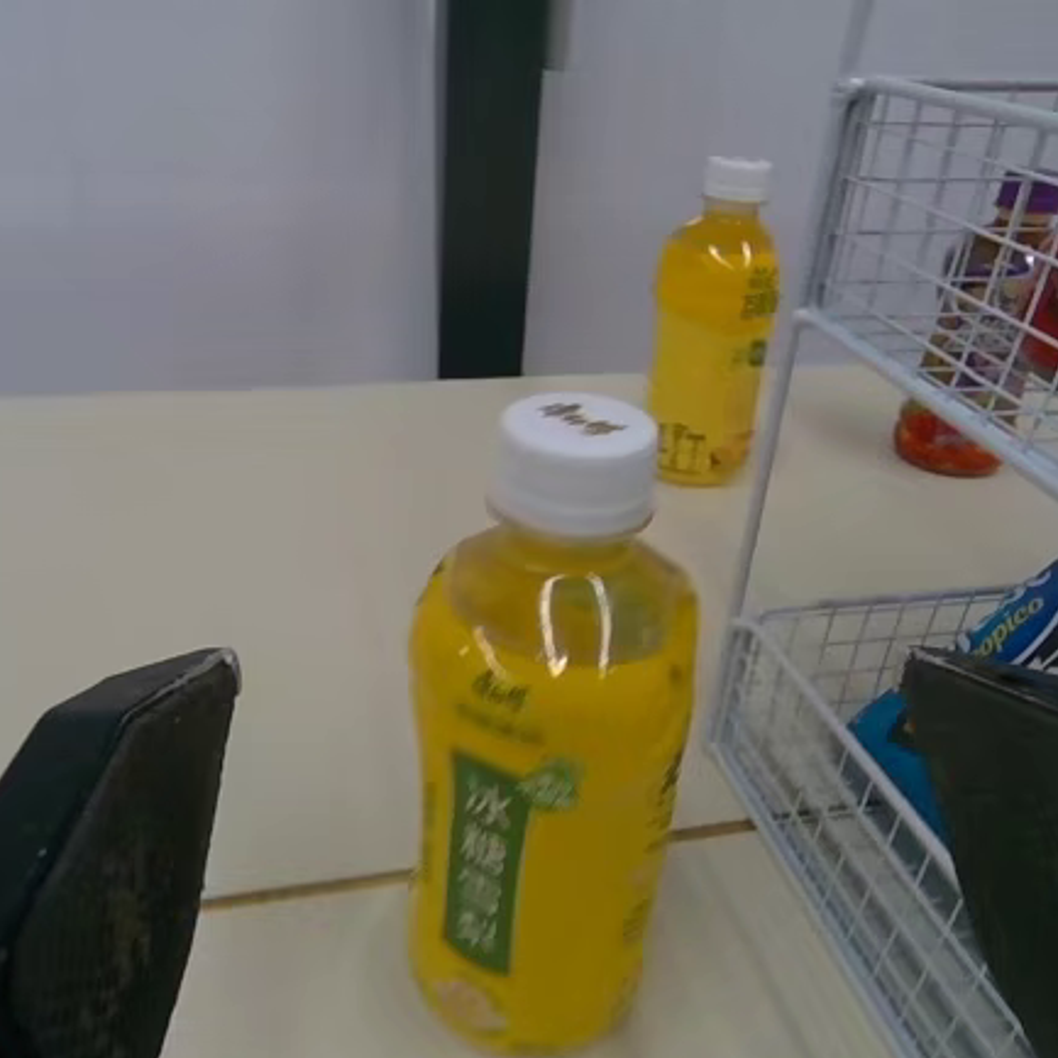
How wide is the bottle from the gripper's point of view? Give it in mm. Just the number.
54
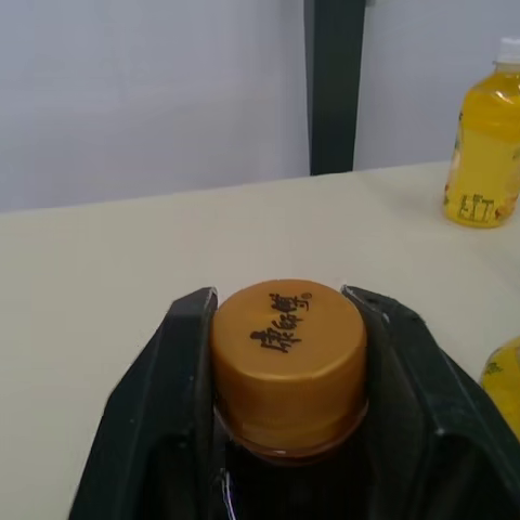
How wide is the brown cap from the gripper's point of view? Give it in mm. Just the number.
27
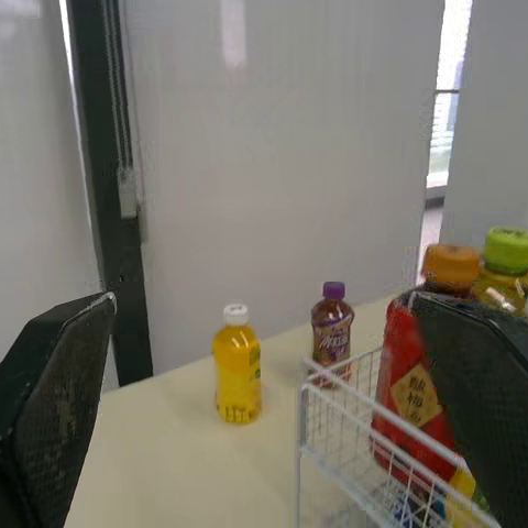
How wide is the small yellow bottle at (237,380) from the gripper's point of view? Give it in mm. Just the number.
54
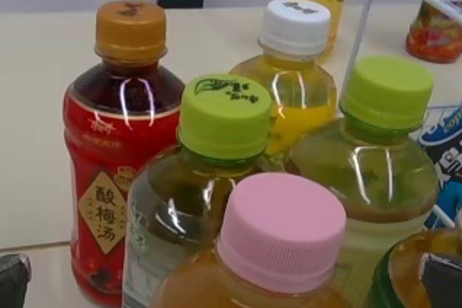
How wide is the pink cap at (282,234) from the gripper's point of view? Give it in mm. Just the number.
29
